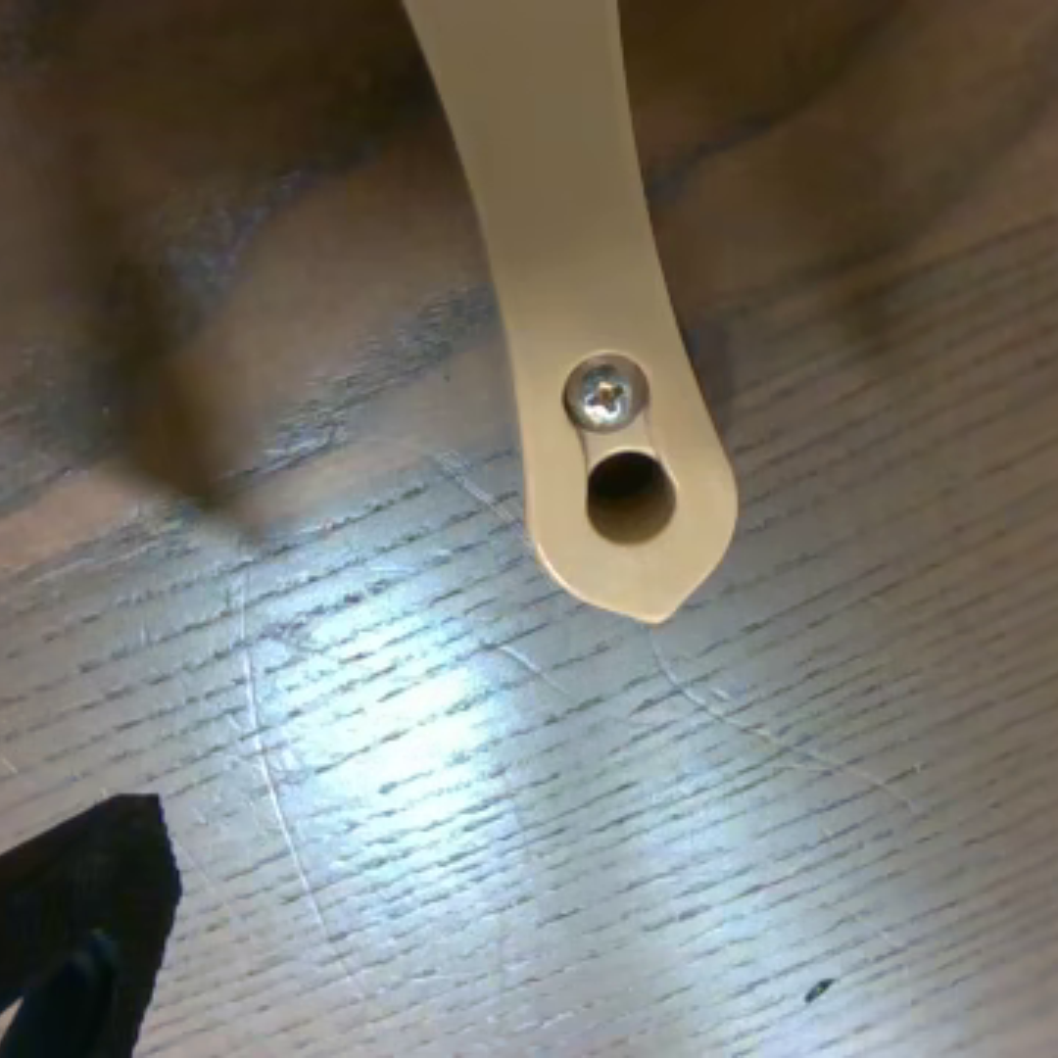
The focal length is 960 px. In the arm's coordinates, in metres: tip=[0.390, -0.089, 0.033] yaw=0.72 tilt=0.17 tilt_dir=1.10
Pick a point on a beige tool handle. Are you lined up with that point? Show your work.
Beige tool handle: at (633, 501)
Where the gripper would land: (571, 661)
Gap right in the picture ≈ 0.007 m
Gap up in the picture ≈ 0.029 m
Picture right, in the arm's axes = (cos(yaw), sin(yaw)) = (cos(0.72), sin(0.72)) = (0.752, 0.659)
Picture up, in the arm's axes = (-sin(yaw), cos(yaw)) = (-0.659, 0.752)
Move = gap right × picture right + gap up × picture up = 0.007 × (0.752, 0.659) + 0.029 × (-0.659, 0.752) = (-0.014, 0.026) m
Goal = tip + move = (0.390, -0.089) + (-0.014, 0.026) = (0.376, -0.063) m
Length of the move = √((-0.014)² + 0.026²) = 0.030 m
Lined up (within 0.02 m)? 0.030 ≥ 0.02, so no
